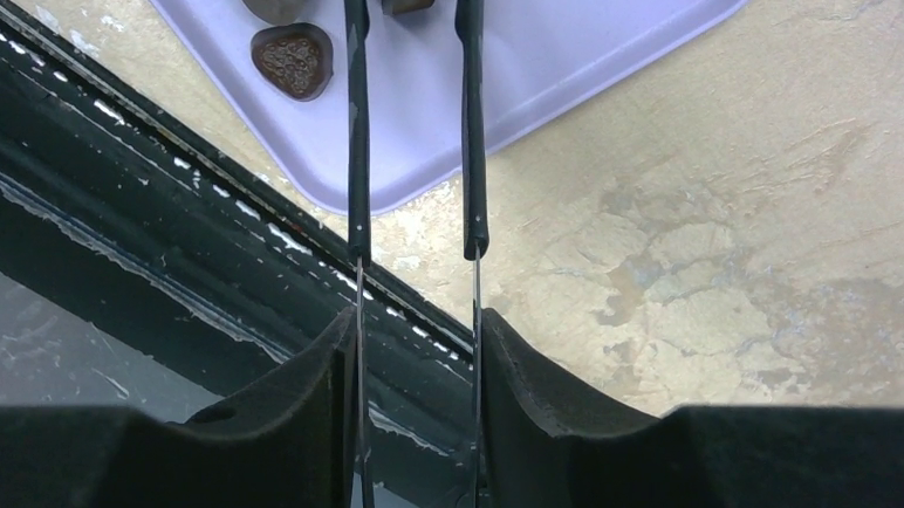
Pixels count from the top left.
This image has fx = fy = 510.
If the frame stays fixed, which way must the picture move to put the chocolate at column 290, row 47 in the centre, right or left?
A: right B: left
A

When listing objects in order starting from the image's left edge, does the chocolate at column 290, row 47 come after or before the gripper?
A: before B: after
A

